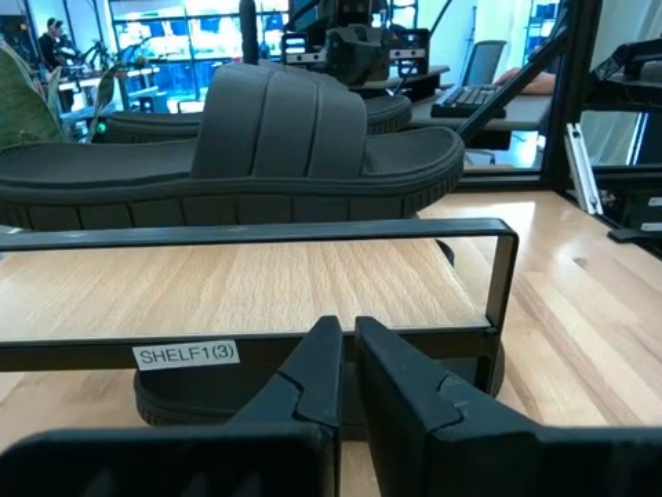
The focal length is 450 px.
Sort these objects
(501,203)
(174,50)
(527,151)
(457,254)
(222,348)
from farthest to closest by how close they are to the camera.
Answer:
(174,50)
(527,151)
(501,203)
(457,254)
(222,348)

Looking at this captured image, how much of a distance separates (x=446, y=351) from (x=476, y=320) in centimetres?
1.4

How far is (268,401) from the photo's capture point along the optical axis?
64 mm

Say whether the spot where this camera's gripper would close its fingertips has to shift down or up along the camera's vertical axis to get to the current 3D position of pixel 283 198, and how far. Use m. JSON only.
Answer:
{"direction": "up", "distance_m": 0.044}

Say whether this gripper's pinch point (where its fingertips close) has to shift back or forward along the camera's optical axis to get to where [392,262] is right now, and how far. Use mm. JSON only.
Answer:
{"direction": "forward", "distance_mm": 73}

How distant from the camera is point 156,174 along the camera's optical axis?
214 millimetres

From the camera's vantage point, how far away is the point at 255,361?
0.140 meters

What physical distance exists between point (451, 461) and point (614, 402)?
326 millimetres

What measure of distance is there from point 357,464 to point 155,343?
18.1cm

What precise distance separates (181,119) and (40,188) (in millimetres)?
195

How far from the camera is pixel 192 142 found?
0.268 m

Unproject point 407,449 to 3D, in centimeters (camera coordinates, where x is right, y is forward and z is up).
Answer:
(1.2, 7.0, -3.2)

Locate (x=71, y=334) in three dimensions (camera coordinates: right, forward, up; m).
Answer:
(-0.085, 0.141, -0.028)

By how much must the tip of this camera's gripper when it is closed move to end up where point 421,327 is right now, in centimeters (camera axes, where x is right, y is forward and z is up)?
(2.5, 3.5, -0.5)

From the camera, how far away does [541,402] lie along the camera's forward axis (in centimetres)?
31.6

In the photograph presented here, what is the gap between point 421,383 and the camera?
0.072 m

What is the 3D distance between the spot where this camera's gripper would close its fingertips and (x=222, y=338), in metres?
0.048

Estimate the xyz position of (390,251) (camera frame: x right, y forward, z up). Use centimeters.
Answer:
(2.5, 19.1, -0.2)

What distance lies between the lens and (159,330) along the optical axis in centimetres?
14.2

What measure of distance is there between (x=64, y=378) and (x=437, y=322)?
319mm

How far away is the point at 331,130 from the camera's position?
206 millimetres

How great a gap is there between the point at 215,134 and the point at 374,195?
78mm

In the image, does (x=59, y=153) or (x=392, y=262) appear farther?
(x=59, y=153)

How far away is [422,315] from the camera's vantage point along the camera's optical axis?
15.1cm

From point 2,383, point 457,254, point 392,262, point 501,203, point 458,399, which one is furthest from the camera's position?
point 501,203

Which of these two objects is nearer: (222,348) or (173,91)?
(222,348)

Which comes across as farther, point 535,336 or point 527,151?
point 527,151
